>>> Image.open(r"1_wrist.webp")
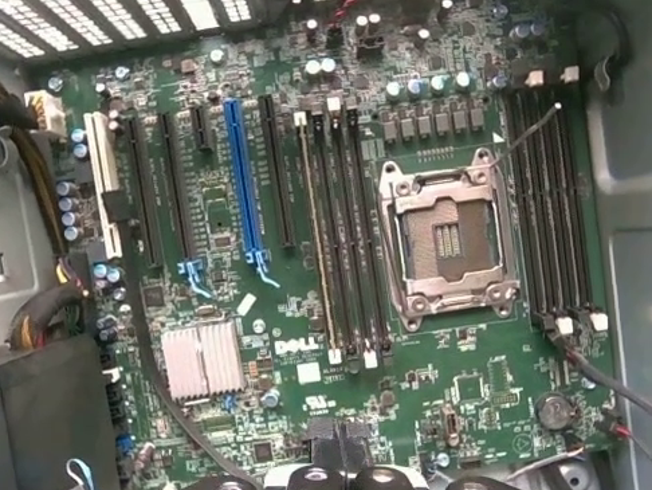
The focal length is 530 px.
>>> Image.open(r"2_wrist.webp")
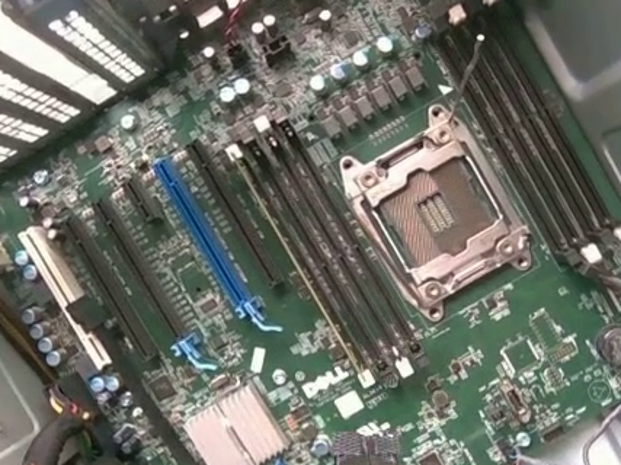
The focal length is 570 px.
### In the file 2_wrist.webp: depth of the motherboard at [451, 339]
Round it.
Somewhere near 0.31 metres.

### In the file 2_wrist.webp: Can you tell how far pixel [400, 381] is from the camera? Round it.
Depth: 0.31 metres.

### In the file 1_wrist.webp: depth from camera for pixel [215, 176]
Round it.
Depth: 0.32 metres.

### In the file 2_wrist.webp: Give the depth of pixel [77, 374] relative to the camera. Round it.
Somewhere near 0.32 metres.

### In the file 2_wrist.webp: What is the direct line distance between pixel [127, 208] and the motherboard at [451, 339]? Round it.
Estimated: 0.20 metres.

